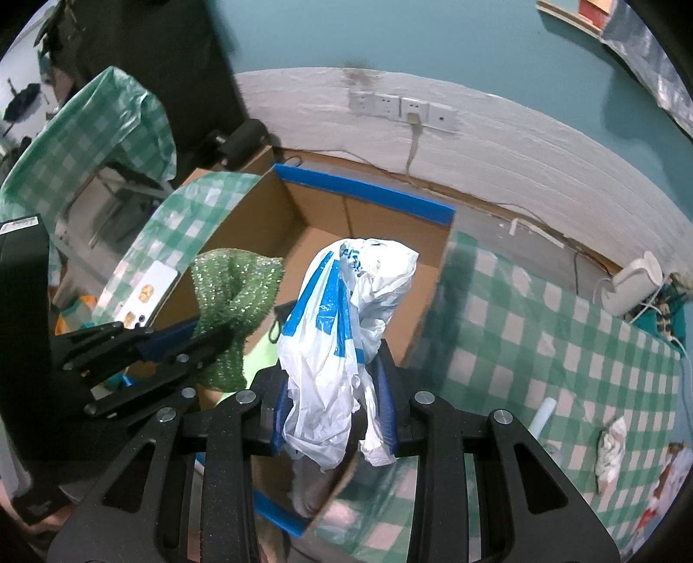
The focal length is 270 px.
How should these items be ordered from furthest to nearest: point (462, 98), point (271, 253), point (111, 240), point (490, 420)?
point (111, 240) > point (462, 98) > point (271, 253) > point (490, 420)

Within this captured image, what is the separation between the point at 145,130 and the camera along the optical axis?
467mm

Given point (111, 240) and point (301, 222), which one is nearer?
point (301, 222)

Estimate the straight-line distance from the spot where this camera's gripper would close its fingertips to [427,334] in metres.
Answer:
0.18

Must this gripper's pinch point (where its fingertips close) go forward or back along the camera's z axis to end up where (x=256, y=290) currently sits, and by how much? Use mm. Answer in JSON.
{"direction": "forward", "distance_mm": 47}

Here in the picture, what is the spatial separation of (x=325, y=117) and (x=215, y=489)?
99.6 centimetres

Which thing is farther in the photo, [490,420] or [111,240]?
[111,240]

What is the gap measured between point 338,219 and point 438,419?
0.30 metres

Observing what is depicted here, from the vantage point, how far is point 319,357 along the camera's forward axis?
0.09m

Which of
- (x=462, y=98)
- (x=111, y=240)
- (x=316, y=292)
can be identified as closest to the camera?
(x=316, y=292)

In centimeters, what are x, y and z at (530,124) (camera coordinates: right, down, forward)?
(51.5, -41.0, 47.4)

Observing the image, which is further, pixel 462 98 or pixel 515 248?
pixel 515 248

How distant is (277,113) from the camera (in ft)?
2.91

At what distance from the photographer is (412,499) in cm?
19.5

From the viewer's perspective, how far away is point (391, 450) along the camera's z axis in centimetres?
6.6

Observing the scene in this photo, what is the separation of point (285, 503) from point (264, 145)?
3.622 ft

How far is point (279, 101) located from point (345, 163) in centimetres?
36.2

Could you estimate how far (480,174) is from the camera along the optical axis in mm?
711

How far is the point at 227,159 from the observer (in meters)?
0.85

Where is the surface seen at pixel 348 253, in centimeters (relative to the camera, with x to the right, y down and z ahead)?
(0.5, -1.0, 10.4)

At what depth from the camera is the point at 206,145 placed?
861mm

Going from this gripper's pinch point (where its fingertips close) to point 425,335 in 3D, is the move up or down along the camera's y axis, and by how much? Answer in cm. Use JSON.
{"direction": "down", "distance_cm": 2.4}

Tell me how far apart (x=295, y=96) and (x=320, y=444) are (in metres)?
1.01

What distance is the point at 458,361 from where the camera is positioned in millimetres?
255

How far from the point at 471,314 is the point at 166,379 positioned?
0.962ft

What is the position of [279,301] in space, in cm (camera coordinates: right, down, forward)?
(-7.1, 2.7, 33.6)

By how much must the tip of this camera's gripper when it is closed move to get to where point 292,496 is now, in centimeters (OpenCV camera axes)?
(-3.0, 11.0, 0.7)
